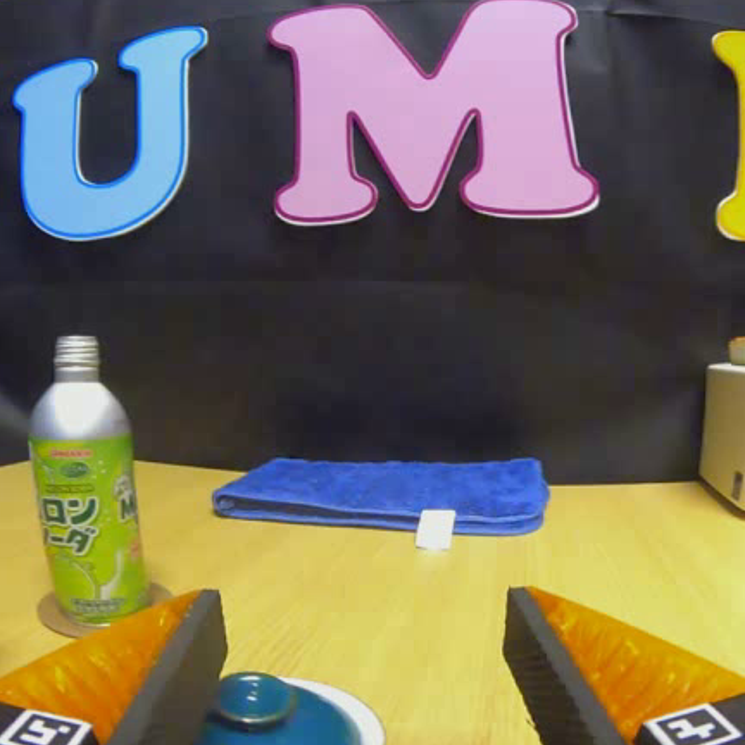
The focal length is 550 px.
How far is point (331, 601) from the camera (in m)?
0.362
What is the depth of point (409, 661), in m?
0.273
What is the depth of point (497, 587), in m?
0.376
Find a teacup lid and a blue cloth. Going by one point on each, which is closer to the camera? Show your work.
Teacup lid: pixel (278, 735), depth ≈ 12.9 cm
Blue cloth: pixel (338, 494), depth ≈ 59.2 cm
Comparison: 12.9 < 59.2
Closer: teacup lid
